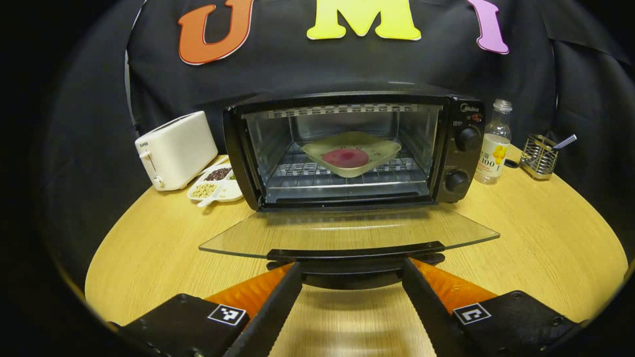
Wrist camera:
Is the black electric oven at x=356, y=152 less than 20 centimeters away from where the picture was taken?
no
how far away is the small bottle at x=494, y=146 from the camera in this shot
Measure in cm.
27.0 centimeters
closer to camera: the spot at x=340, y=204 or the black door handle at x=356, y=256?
the black door handle at x=356, y=256
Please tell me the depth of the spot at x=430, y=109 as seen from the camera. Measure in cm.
20.9 centimeters
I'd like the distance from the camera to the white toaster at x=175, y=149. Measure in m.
0.397 meters
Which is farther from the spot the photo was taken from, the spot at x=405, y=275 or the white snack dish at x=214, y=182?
the white snack dish at x=214, y=182
